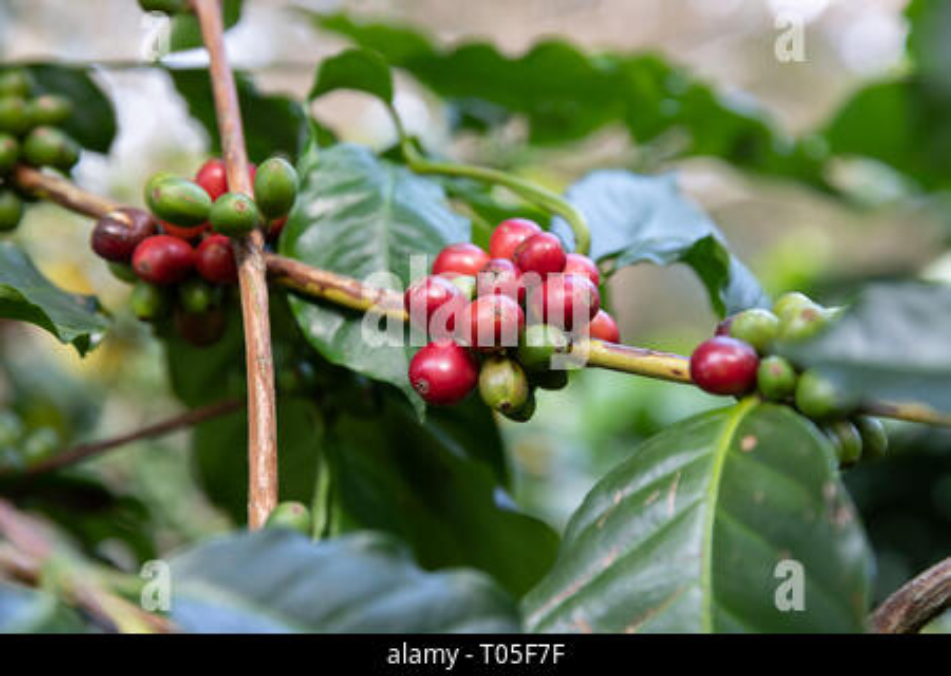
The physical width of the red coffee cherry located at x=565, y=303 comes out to 0.6 inches.
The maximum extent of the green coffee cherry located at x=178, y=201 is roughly 0.6 inches.
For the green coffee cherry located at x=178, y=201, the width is 0.4 inches.
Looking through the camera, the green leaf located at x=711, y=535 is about 9.6 inches away.
